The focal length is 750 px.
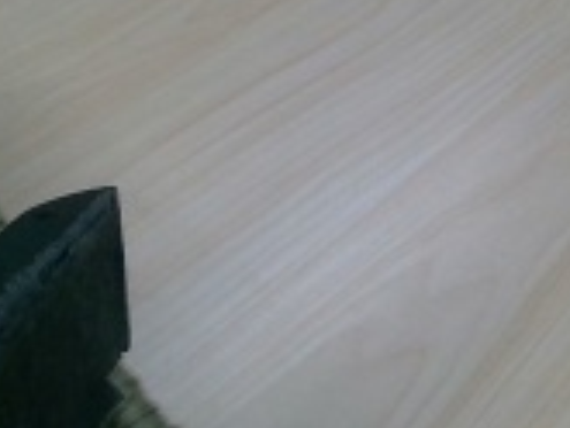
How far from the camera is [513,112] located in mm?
327

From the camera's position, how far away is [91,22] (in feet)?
1.155

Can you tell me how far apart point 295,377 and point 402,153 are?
10.7 centimetres

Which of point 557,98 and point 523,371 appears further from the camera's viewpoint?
point 557,98

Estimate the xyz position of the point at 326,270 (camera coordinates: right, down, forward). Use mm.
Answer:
(16, 21, 281)

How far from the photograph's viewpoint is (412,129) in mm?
319

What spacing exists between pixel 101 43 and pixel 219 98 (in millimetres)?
63

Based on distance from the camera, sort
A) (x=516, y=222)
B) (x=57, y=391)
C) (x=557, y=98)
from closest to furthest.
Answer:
(x=57, y=391) → (x=516, y=222) → (x=557, y=98)

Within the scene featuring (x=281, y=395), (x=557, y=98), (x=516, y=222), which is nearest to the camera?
(x=281, y=395)

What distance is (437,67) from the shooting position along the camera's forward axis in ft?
1.119

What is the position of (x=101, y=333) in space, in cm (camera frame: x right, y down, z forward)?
(-2.1, 1.4, 9.1)

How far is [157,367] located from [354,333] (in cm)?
6.9

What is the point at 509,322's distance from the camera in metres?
0.271

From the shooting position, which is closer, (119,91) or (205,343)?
(205,343)

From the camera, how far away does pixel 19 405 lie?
72 mm

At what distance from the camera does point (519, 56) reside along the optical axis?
1.136ft

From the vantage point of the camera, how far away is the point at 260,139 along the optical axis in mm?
314

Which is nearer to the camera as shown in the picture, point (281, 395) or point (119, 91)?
point (281, 395)

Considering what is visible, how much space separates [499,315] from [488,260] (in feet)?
0.076

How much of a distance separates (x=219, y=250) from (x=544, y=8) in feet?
0.690

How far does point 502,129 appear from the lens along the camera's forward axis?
0.321m

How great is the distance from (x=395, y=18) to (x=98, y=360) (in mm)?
300

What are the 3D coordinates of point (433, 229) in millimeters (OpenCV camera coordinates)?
(59, 6, 292)
